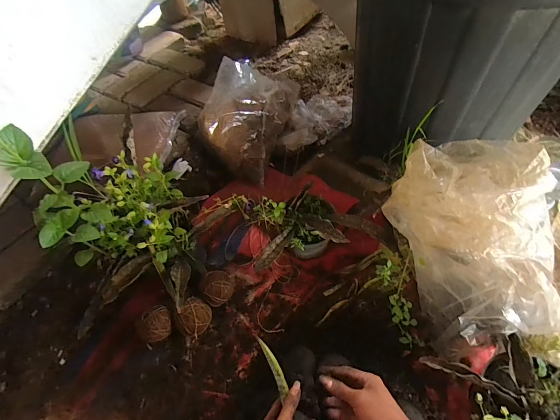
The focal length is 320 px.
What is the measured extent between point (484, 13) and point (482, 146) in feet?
0.762

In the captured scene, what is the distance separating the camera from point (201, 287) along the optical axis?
660 mm

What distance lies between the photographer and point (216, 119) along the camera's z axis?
0.824 metres

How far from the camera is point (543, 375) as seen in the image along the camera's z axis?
445mm

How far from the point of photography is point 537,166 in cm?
45.7

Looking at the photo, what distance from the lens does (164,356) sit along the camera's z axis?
63.5 cm

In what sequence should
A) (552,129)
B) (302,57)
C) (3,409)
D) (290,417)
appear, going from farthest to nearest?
(302,57) > (552,129) > (3,409) > (290,417)

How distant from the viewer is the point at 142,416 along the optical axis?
0.578 metres

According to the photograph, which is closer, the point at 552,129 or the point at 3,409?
the point at 3,409

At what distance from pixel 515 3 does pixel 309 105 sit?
63.3 cm

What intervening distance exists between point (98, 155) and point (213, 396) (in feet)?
2.117

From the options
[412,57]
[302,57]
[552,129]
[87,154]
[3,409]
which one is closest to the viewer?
[412,57]

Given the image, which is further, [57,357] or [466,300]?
[57,357]

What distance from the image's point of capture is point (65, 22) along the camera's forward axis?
49.5 cm

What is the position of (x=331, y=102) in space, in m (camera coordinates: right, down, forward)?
(0.161, -0.338, 0.988)

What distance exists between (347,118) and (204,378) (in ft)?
2.549

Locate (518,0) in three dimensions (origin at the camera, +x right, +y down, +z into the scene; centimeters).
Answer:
(32.3, -28.4, 42.1)

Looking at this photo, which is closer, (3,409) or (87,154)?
(3,409)

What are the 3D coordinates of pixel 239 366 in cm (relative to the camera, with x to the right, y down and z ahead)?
(-7.8, 30.3, 61.5)

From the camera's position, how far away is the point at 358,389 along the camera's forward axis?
0.430 metres

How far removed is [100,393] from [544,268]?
2.525 ft

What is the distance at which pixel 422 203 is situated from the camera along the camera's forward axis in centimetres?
51.9

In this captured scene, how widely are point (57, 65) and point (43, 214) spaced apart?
0.230 meters
